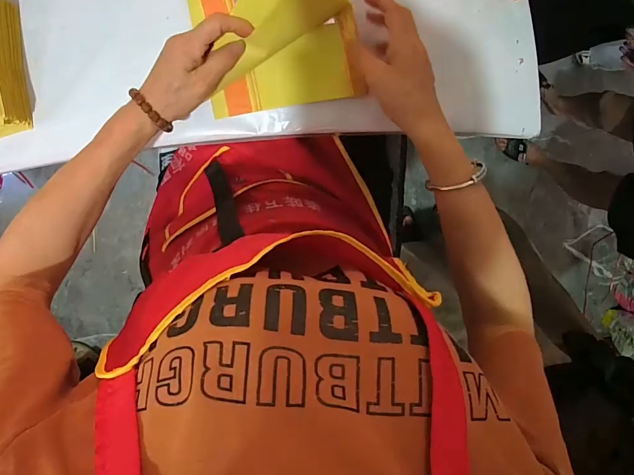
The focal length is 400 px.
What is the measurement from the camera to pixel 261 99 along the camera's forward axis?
0.377 meters

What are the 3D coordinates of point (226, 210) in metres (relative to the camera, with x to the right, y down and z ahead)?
(-0.103, -0.032, 0.448)

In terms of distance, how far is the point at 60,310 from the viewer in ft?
4.566

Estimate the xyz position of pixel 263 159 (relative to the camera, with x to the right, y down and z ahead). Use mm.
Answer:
(-66, -100, 505)

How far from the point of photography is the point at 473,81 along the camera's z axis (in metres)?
0.395

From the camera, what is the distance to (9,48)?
0.299 metres

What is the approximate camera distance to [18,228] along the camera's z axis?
0.256 meters

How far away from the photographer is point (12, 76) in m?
0.310

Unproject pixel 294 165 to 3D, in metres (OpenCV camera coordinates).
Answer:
(-0.027, -0.090, 0.495)

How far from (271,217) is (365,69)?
0.593 ft

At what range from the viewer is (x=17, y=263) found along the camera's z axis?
248 millimetres

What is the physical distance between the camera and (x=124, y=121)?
0.975 feet

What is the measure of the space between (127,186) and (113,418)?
1230 mm

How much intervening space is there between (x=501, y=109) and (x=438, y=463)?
386 mm

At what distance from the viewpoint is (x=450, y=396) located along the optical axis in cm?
18.6
